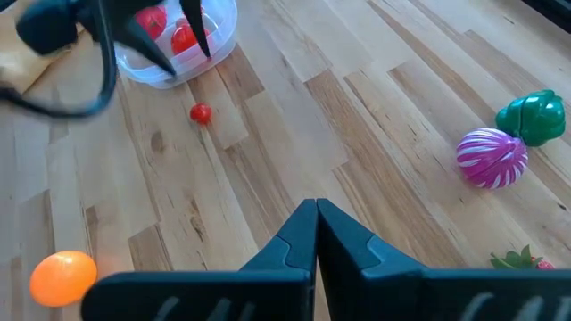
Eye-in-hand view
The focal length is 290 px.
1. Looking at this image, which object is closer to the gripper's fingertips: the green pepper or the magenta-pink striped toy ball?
the magenta-pink striped toy ball
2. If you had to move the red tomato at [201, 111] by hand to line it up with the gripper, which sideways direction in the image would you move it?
right
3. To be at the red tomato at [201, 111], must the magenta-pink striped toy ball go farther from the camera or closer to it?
farther
